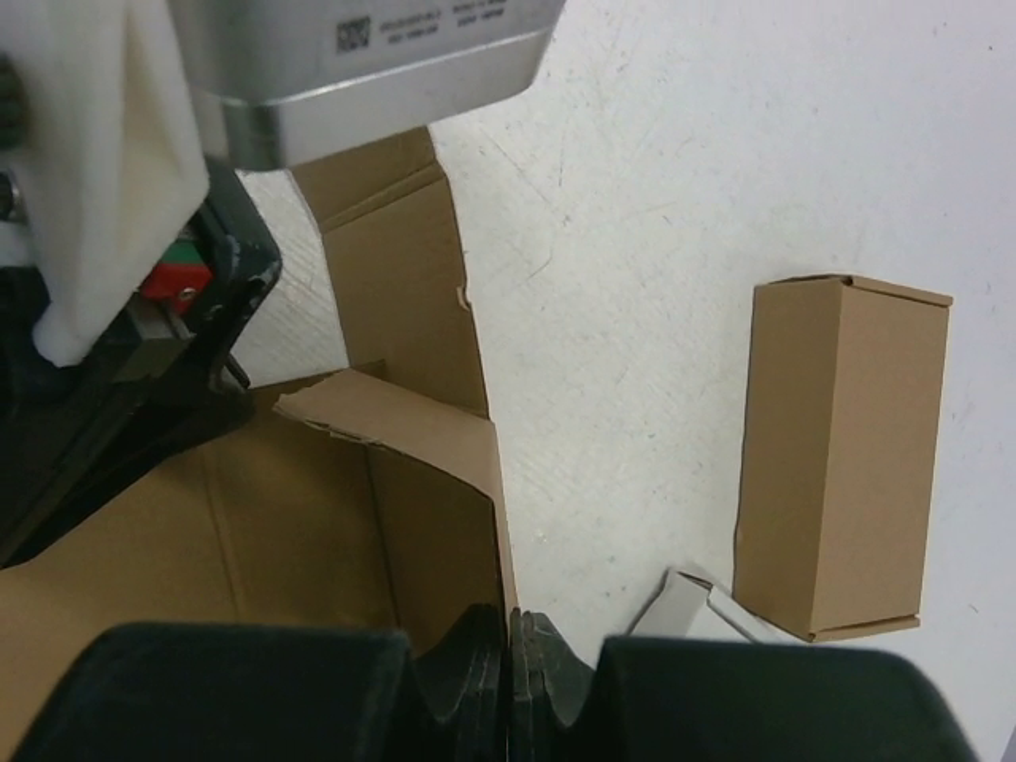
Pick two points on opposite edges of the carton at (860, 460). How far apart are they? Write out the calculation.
Physical span ≈ 10.1 cm
Edges: (742, 449), (933, 468)
Span in the image = √((933 − 742)² + (468 − 449)²) = 192 px
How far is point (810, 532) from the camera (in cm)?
30.4
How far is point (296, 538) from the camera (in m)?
0.225
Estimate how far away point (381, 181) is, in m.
0.188
